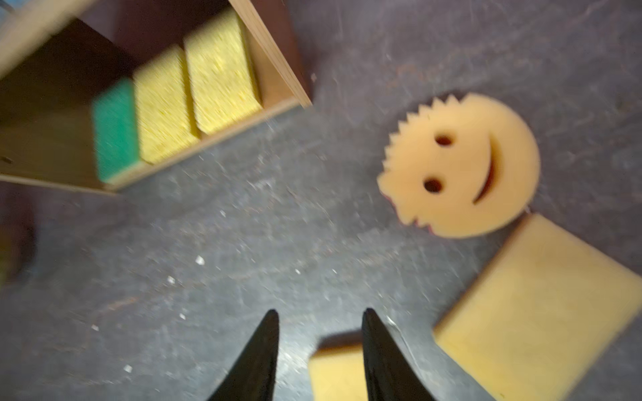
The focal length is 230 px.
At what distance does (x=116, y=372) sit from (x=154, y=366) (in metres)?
0.065

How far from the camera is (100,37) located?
1.143 ft

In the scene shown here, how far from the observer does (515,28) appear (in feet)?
0.657

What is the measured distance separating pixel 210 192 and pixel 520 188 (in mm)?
298

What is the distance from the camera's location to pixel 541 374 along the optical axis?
148 millimetres

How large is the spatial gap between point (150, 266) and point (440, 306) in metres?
0.334

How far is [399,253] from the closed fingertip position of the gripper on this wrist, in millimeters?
132

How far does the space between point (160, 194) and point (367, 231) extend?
10.92 inches

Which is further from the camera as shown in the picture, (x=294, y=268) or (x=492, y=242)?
(x=294, y=268)

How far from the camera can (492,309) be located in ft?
0.527

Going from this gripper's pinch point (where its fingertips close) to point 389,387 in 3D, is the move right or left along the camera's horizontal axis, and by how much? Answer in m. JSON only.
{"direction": "right", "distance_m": 0.021}

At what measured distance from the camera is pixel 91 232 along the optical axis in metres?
0.337

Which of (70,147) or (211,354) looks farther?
(70,147)

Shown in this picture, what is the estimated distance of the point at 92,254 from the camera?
329 millimetres

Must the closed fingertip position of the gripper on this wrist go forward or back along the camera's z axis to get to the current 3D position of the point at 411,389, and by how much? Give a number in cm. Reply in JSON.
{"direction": "back", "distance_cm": 3.7}

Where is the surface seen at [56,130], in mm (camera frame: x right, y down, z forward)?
(-324, -75, 279)

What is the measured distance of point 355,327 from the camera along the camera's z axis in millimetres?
204

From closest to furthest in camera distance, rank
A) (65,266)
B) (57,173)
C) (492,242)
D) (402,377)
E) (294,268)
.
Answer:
1. (402,377)
2. (492,242)
3. (294,268)
4. (57,173)
5. (65,266)

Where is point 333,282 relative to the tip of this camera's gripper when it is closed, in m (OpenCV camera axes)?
(0.017, 0.028, 0.122)

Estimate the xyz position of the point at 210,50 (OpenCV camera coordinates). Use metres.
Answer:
(-0.124, -0.158, 0.262)

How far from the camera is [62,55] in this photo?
30.1 centimetres

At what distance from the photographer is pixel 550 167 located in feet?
0.580

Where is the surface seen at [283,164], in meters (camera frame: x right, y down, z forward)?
(-0.037, -0.033, 0.253)

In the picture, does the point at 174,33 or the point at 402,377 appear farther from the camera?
the point at 174,33

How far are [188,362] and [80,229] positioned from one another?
10.68 inches

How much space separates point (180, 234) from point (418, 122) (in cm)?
29.2

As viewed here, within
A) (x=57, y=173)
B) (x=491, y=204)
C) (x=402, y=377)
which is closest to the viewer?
(x=402, y=377)
